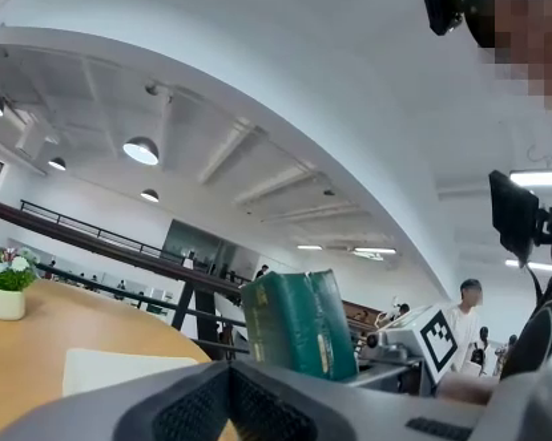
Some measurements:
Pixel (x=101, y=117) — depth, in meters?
2.54
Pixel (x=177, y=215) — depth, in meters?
4.72
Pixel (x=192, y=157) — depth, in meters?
3.86
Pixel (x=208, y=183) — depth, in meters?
4.91
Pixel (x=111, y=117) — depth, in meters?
2.66
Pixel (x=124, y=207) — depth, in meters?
4.01
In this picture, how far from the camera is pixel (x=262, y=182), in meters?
4.32
